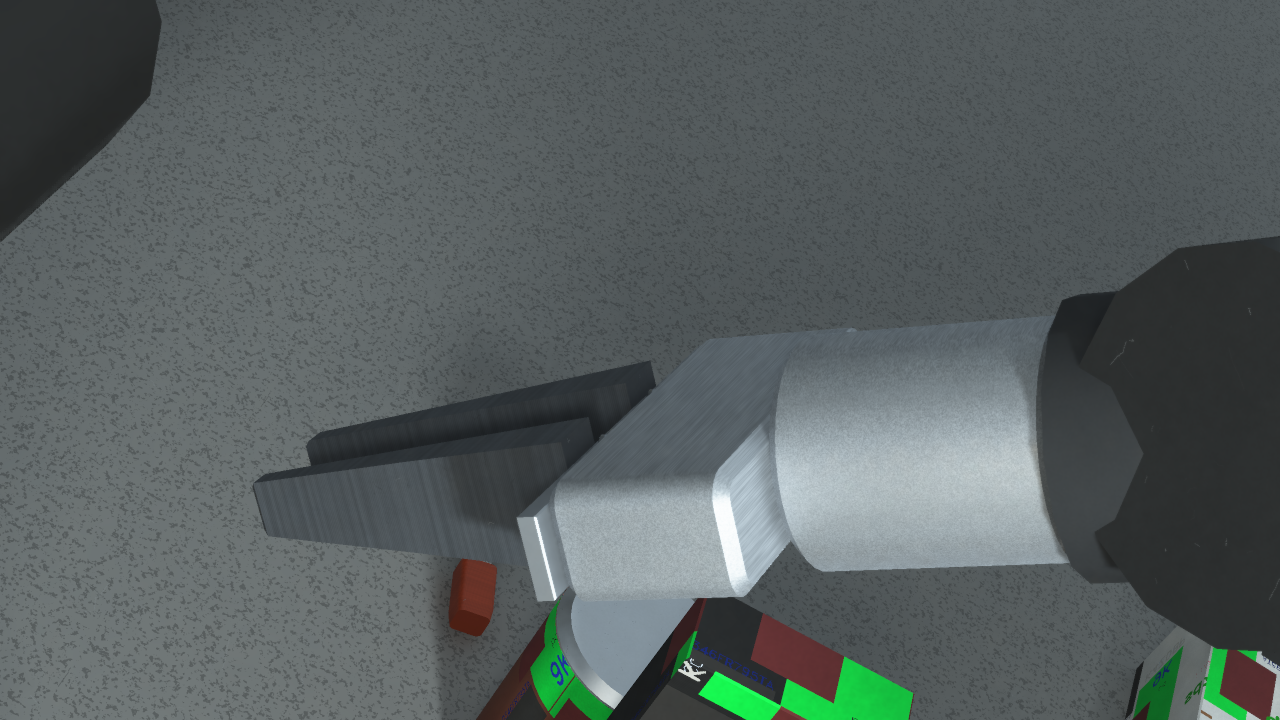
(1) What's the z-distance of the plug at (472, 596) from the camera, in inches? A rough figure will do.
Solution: The photo places the plug at (472, 596) at a depth of 42 in.
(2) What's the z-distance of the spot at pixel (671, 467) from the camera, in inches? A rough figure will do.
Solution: The photo places the spot at pixel (671, 467) at a depth of 25 in.
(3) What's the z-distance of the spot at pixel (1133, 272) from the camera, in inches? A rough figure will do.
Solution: The photo places the spot at pixel (1133, 272) at a depth of 59 in.
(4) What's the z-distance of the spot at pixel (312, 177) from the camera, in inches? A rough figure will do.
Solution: The photo places the spot at pixel (312, 177) at a depth of 48 in.
